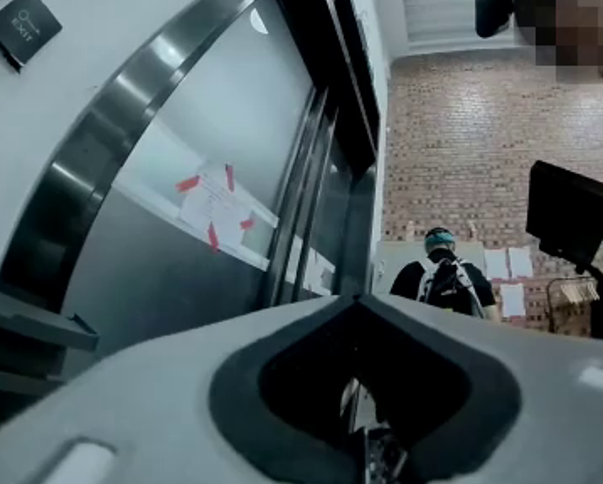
front-most of point (310,290), point (460,58):
Point (310,290)
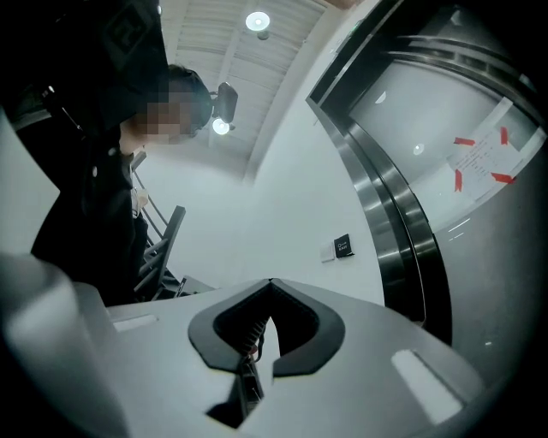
front-most of point (274,120), point (315,227):
Point (315,227)
